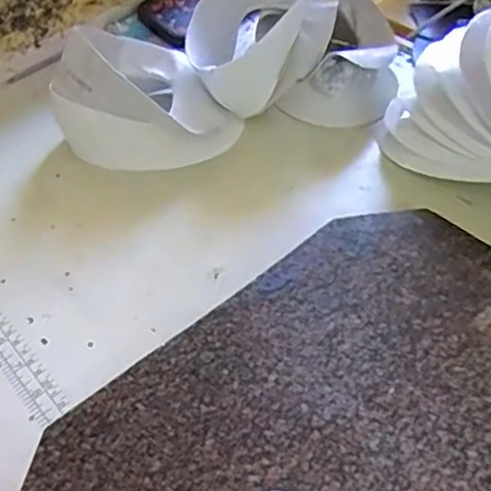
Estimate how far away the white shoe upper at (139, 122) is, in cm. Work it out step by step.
Edge pixels: (49, 83), (239, 137)
Physical span ≈ 16.4 cm
Span in pixels = √((239 - 49)² + (137 - 83)²) = 198 px
Focal length ≈ 630 px
Distance = focal length · physical span / span in pixels = 630 · 16.4 / 198 = 52.2 cm
